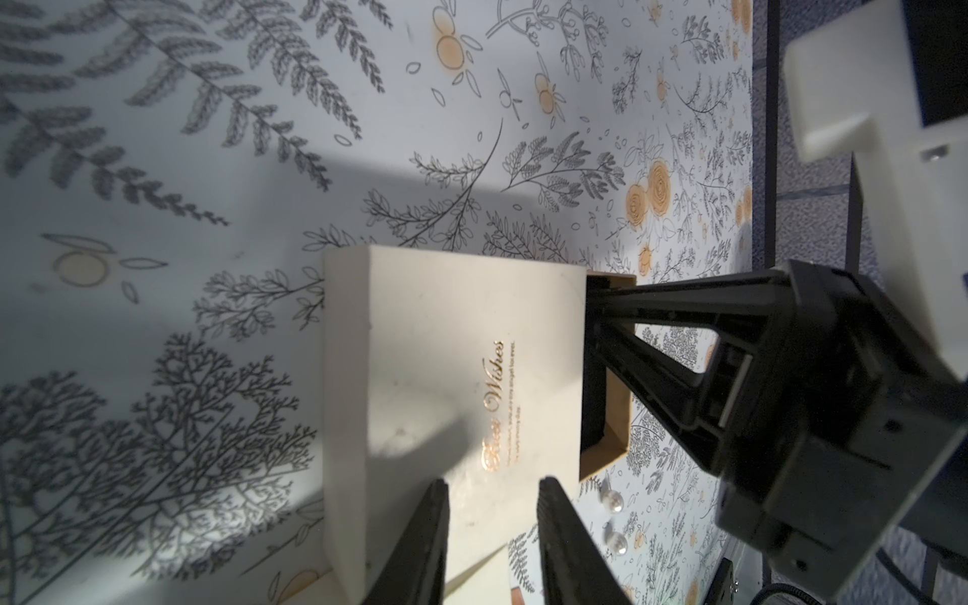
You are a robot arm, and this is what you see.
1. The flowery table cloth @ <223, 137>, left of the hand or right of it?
Left, I think.
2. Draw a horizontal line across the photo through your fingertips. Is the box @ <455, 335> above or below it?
The box @ <455, 335> appears above the fingertips in the photo.
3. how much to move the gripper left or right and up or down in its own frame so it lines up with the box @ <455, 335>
You'd move 0.9cm left and 3.6cm up.
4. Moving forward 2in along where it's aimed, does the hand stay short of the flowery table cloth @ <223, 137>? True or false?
False.
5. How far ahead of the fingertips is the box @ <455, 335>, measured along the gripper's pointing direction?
The box @ <455, 335>: 2.0cm.
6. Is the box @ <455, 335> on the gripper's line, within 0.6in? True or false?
False.
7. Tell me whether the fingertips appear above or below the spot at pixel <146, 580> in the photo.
The fingertips appear above the spot at pixel <146, 580> in the photo.
